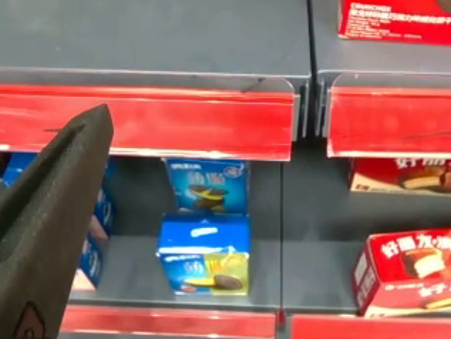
[request] From this photo, how wide is the dark blue cracker box located at (204, 241) (inches)? Just the number.
[reply] 3.7
[request] Distance of the dark blue cracker box located at (204, 241) from the lens (inches)? Just the number.
[reply] 19.2
